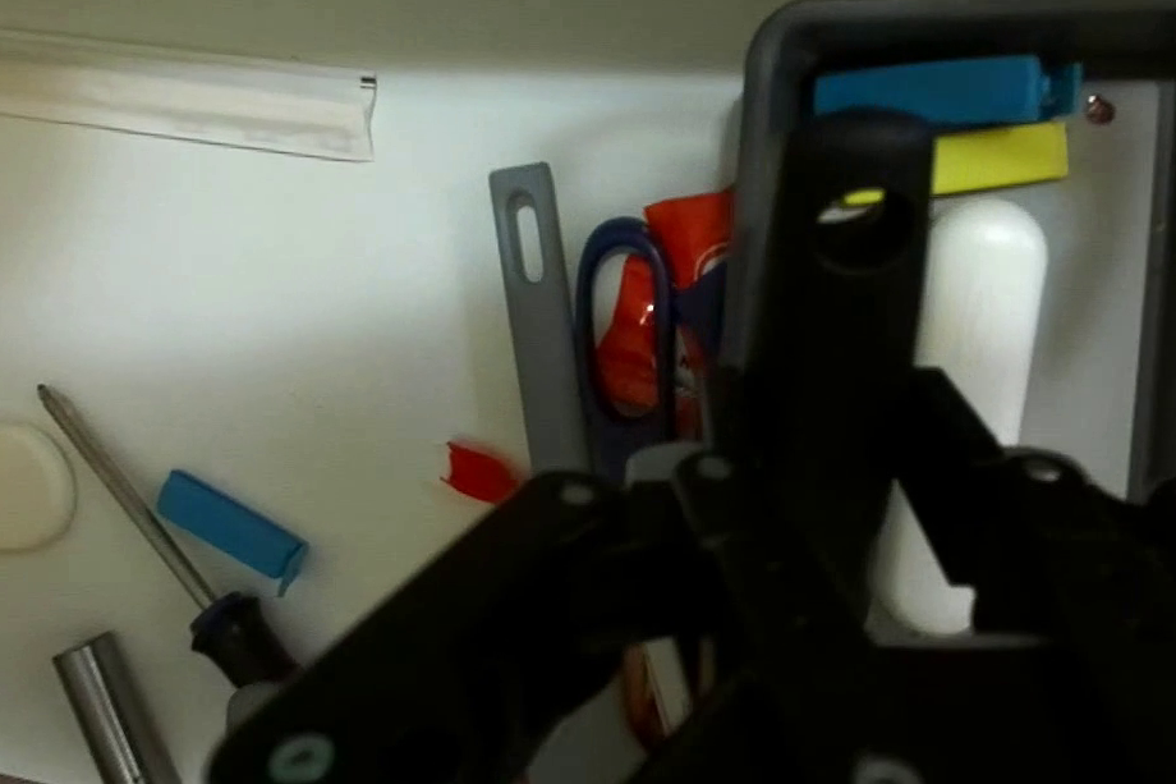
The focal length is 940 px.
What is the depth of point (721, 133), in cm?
26.7
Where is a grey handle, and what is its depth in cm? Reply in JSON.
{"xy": [519, 187], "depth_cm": 27.3}
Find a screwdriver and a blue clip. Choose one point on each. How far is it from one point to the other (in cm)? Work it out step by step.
Screwdriver: pixel (229, 628), depth ≈ 32.0 cm
Blue clip: pixel (217, 519), depth ≈ 32.6 cm
Difference in the image plane ≈ 3.6 cm
Depth difference = 32.6 - 32.0 = 0.6 cm
Straight-line distance = √(difference in the image plane² + depth difference²) = √(3.6² + 0.6²) = 3.6 cm
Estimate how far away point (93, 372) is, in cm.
33.9
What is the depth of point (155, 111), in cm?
31.5
